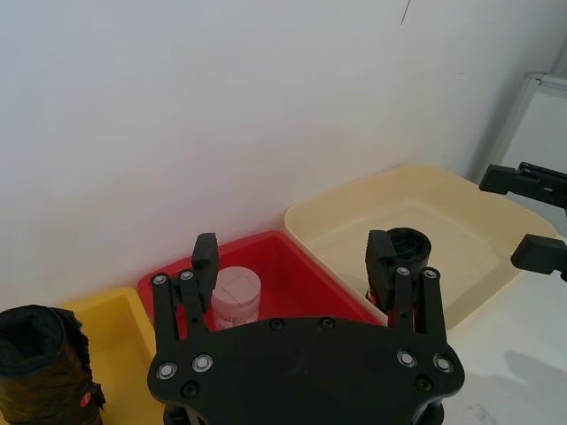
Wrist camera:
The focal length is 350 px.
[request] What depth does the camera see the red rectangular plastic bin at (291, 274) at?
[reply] 17.2 inches
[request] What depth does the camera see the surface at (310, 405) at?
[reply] 3.6 inches
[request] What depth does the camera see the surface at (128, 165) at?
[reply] 11.9 inches
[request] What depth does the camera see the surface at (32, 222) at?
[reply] 11.0 inches
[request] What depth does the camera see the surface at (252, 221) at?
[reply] 18.0 inches
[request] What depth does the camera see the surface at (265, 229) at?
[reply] 19.1 inches
